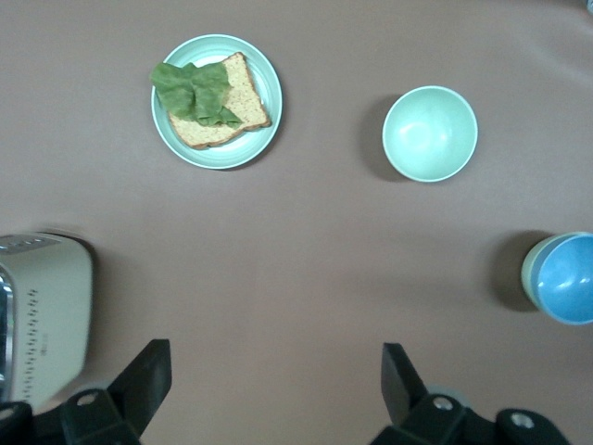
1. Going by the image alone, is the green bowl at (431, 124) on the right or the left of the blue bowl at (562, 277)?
Left
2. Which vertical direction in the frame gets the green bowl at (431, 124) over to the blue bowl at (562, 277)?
Down
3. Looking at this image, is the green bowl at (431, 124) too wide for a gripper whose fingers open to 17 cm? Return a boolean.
False
